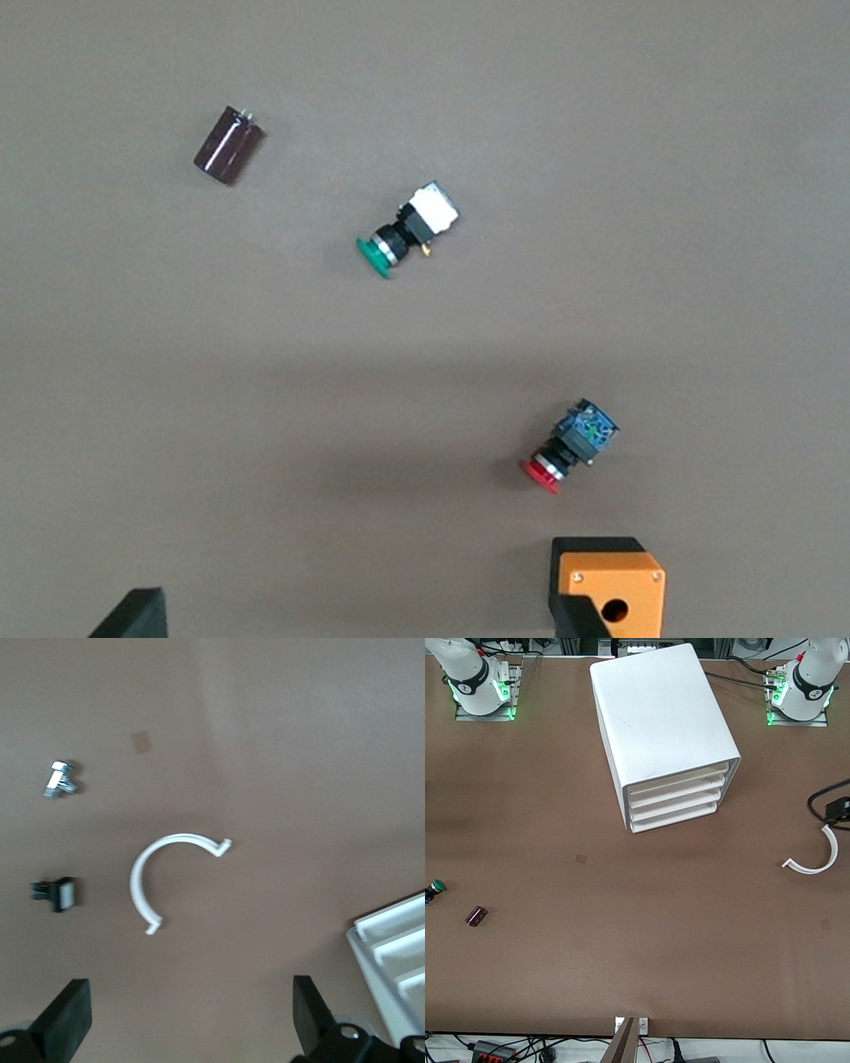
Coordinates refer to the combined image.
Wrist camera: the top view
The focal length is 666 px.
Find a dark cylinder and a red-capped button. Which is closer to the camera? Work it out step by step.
Dark cylinder: at (229, 143), depth ≈ 49.7 cm
Red-capped button: at (569, 448), depth ≈ 54.8 cm
Comparison: 49.7 < 54.8
Answer: dark cylinder
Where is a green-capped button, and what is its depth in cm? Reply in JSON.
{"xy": [408, 234], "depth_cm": 51.3}
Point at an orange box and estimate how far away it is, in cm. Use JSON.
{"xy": [610, 590], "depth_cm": 52.8}
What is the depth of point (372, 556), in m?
0.58
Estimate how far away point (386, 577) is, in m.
0.59
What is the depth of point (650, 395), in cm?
56.1
